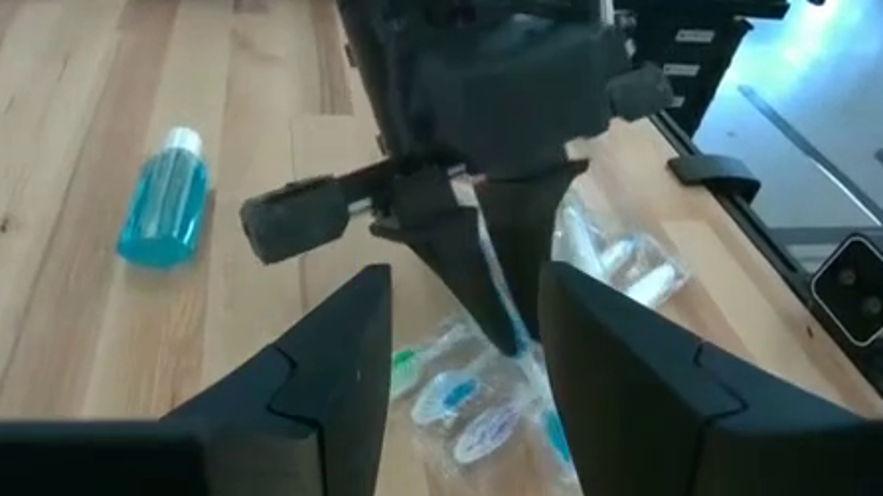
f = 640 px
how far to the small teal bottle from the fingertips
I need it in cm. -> 25.4
